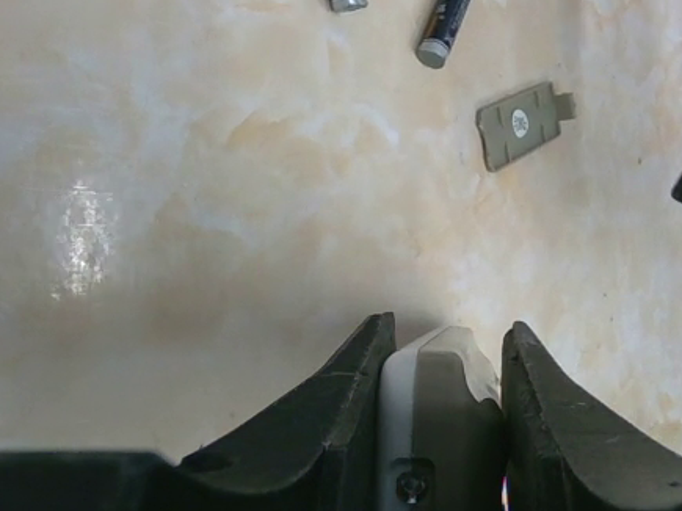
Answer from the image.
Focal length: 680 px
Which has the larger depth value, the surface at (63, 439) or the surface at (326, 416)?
the surface at (63, 439)
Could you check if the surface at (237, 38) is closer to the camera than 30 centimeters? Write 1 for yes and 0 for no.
1
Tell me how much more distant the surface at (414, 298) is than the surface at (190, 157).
about 5.7 centimeters
